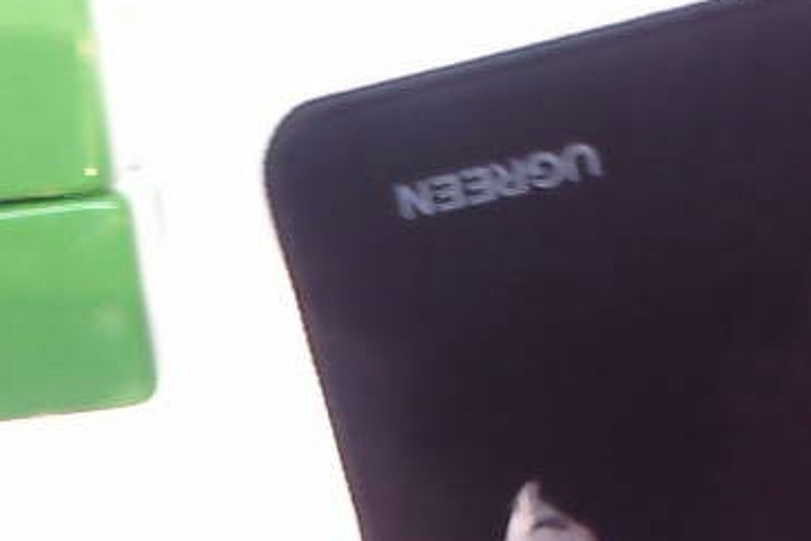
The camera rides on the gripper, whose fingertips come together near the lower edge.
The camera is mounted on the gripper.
(1) Question for the scene: gripper goes 8 inches ahead in its facing direction — is the dark phone at x=641, y=267 still beyond it?
a. No b. Yes
Solution: a. No
(2) Does aligning the hand with the dark phone at x=641, y=267 involve moving right?
a. Yes b. No
Solution: a. Yes
